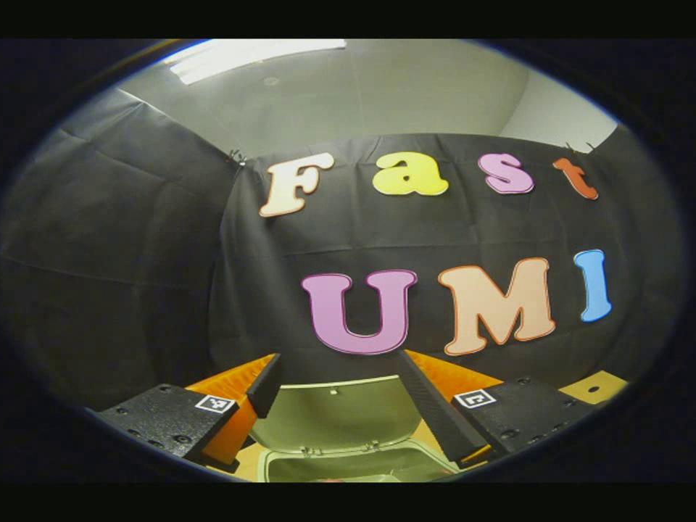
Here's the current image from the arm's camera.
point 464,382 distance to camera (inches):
3
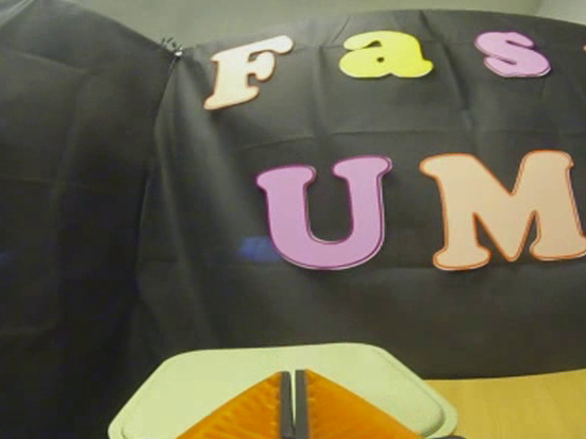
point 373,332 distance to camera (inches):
27
